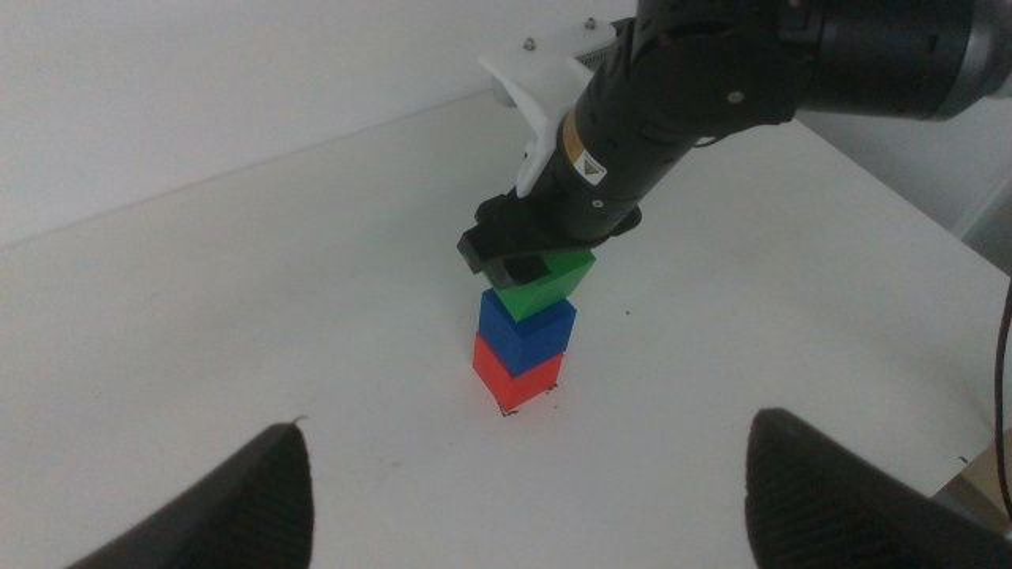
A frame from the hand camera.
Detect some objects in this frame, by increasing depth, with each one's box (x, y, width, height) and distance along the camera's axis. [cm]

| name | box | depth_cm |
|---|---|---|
| blue block | [479, 289, 97, 87] | 50.0 |
| red block | [473, 335, 92, 76] | 55.1 |

